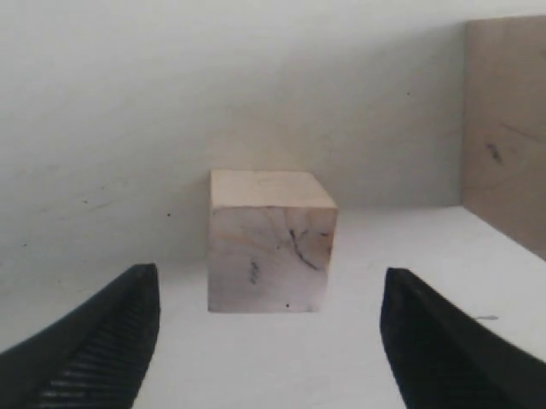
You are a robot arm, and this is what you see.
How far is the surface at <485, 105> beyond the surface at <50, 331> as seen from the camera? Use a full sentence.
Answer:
Measured from the camera, the surface at <485, 105> sits behind the surface at <50, 331> by 76 mm.
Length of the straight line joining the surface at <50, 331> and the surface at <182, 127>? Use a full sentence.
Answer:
Taking depth into account, the surface at <50, 331> and the surface at <182, 127> are 91 mm apart.
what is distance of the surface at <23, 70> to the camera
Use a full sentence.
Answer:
The depth of the surface at <23, 70> is 143 mm.
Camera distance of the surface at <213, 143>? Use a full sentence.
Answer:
The picture puts the surface at <213, 143> at a depth of 160 mm.
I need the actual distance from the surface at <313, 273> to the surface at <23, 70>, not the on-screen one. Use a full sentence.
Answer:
The surface at <313, 273> and the surface at <23, 70> are 119 mm apart.
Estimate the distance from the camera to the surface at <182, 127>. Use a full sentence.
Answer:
Measured from the camera, the surface at <182, 127> is 156 mm away.
